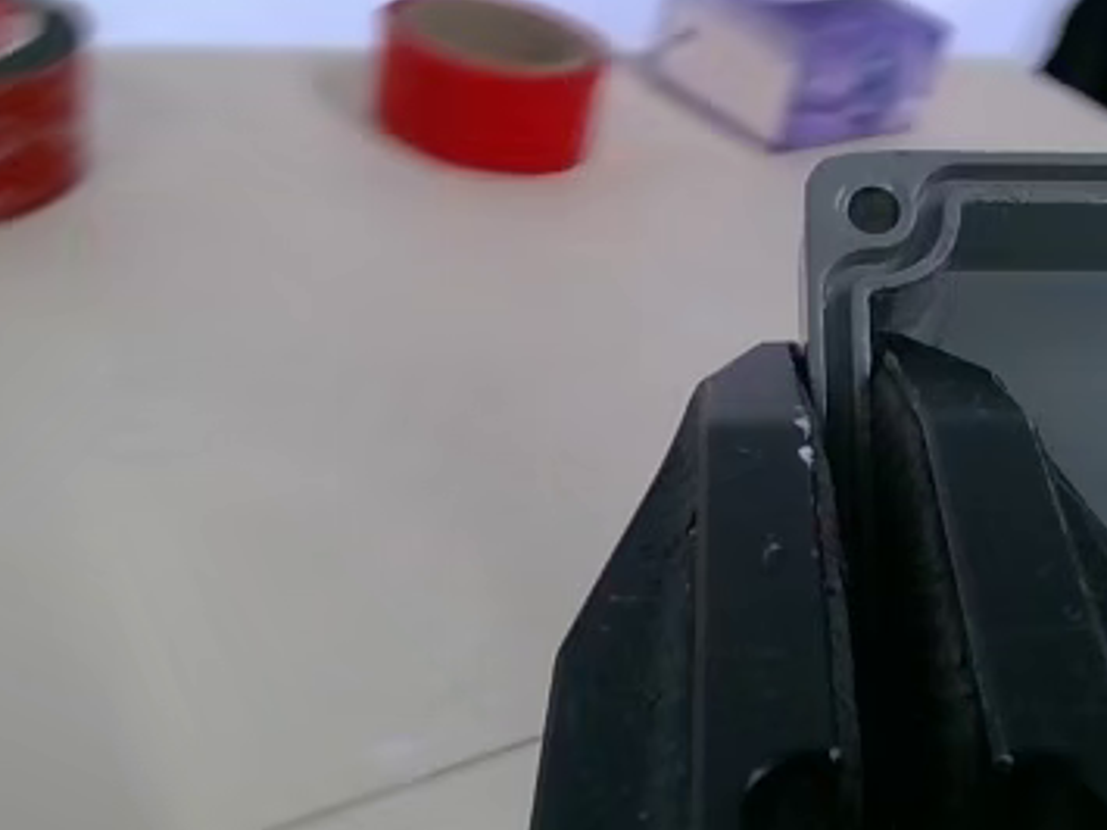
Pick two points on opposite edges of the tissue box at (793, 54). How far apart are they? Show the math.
True size ≈ 16.3 cm
Opposite edges: (646, 63), (942, 46)
Size in the image = √((942 - 646)² + (63 - 46)²) = 296 px
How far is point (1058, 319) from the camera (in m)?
0.107
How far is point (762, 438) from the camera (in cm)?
7.4
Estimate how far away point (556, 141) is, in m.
0.524
